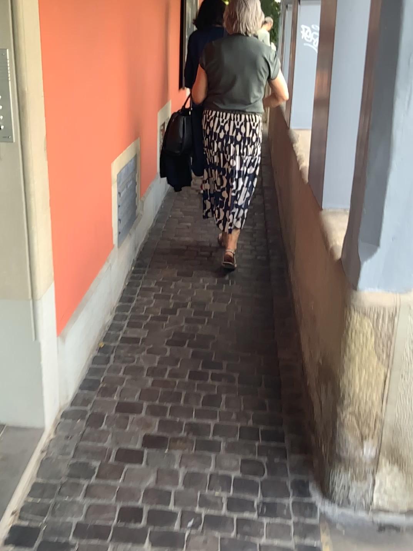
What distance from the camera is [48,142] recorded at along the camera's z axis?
6.82 feet

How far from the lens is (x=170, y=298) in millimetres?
3458

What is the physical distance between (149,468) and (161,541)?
32 centimetres

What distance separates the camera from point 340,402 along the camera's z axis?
199 centimetres

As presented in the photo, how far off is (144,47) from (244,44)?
3.00 feet

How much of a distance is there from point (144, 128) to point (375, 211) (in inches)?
117

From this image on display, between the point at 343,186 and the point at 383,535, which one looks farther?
the point at 343,186

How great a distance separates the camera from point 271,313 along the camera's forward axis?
11.1 feet

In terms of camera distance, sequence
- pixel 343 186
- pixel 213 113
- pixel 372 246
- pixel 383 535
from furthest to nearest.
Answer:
pixel 213 113 → pixel 343 186 → pixel 383 535 → pixel 372 246

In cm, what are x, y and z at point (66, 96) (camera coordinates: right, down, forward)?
(-51, -65, 220)

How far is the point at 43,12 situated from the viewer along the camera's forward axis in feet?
6.37

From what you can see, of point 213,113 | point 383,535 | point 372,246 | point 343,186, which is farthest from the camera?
point 213,113

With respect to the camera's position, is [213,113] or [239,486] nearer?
[239,486]

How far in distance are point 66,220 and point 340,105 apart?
3.90ft

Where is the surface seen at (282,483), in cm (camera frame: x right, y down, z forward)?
(26, 70, 214)

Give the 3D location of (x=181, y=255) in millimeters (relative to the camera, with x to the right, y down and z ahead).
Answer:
(-163, -133, 4042)

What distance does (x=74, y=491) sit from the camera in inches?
80.3

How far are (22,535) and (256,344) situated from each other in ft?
4.89

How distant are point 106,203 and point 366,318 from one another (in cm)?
167

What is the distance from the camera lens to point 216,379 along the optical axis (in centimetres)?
273

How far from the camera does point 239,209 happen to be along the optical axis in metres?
3.81

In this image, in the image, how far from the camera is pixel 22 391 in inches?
88.9

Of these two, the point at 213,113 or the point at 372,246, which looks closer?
the point at 372,246
